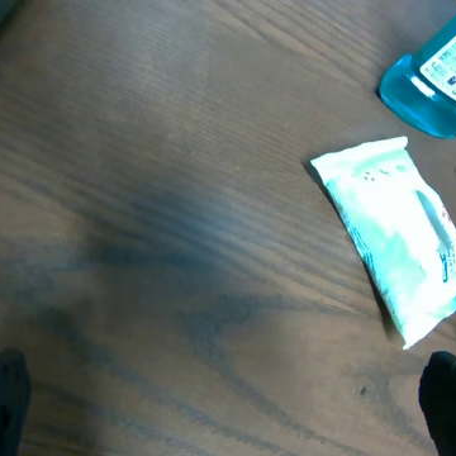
### Wider than 8.6 cm? I mean the white wipes pack at (398, 222).
No

### The white wipes pack at (398, 222), length end to end?
11.5 cm

### How do the white wipes pack at (398, 222) and the teal mouthwash bottle at (445, 82) compare, which is closer to the camera?
The white wipes pack

